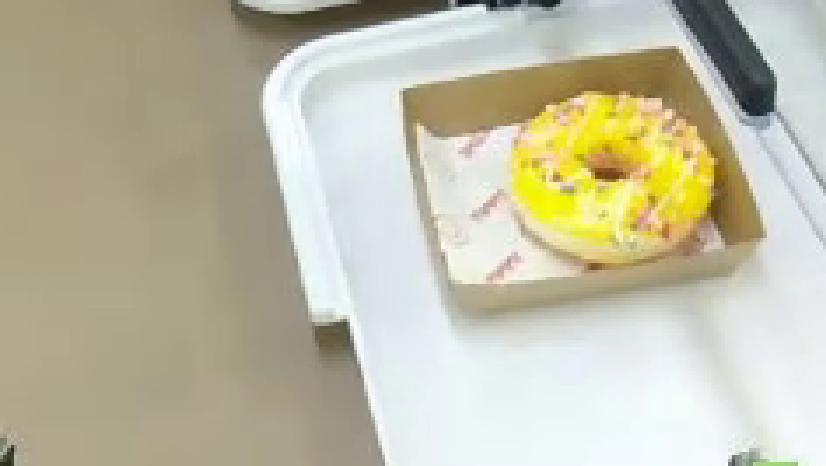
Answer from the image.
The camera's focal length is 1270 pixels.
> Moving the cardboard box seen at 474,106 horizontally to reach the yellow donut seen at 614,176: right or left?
right
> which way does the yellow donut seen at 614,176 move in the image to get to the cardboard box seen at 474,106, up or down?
up
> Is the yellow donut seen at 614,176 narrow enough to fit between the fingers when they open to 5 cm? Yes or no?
no
